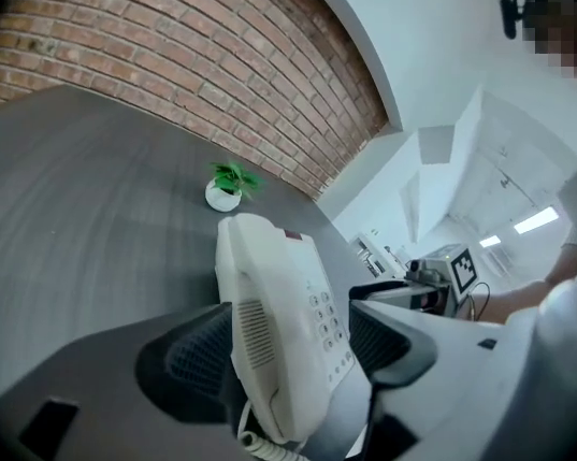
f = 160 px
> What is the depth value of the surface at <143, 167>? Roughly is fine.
about 21 centimetres
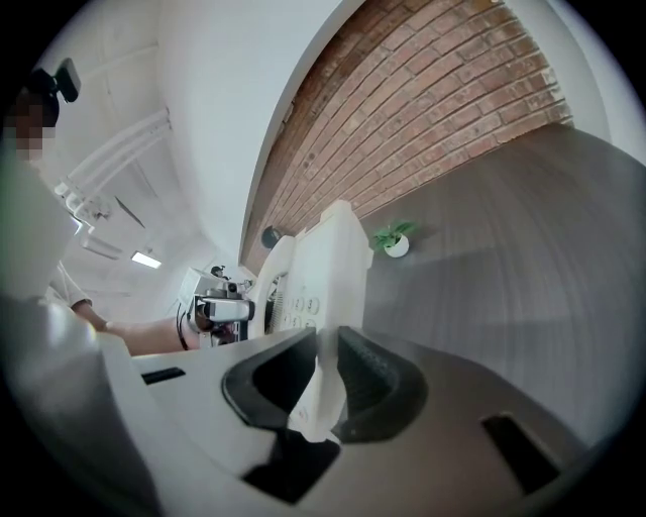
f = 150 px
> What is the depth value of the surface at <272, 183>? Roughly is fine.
about 104 centimetres
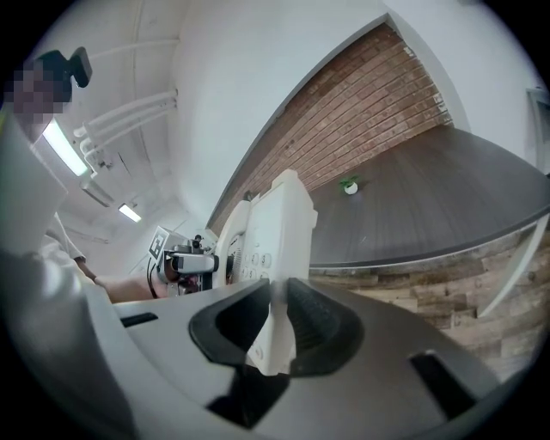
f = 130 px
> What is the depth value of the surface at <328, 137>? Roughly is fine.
about 82 centimetres
